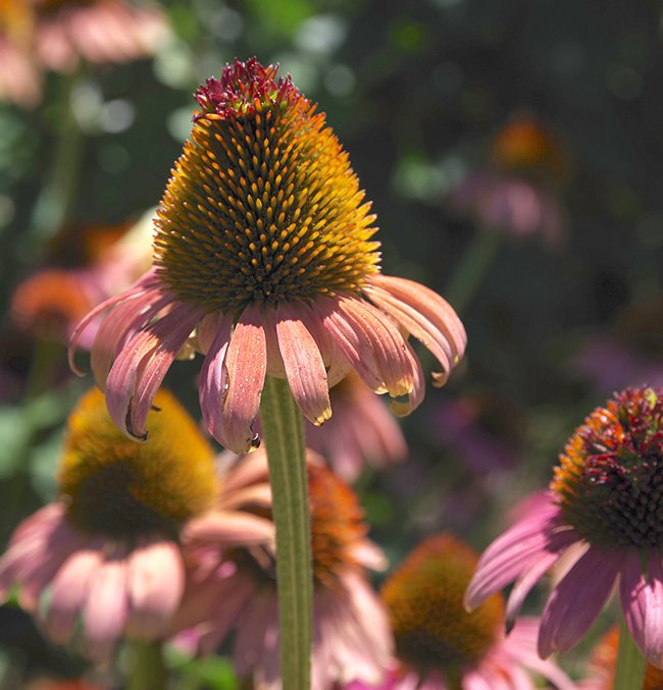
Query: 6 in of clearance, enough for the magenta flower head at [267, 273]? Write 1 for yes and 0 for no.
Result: 1
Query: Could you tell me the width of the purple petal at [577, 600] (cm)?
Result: around 0.8 cm
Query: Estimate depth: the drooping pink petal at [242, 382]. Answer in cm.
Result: around 27.9 cm
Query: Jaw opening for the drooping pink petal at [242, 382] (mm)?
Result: around 8 mm
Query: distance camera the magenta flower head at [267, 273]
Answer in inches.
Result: around 11.9 in
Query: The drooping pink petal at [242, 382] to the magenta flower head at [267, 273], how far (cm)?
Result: around 2.9 cm
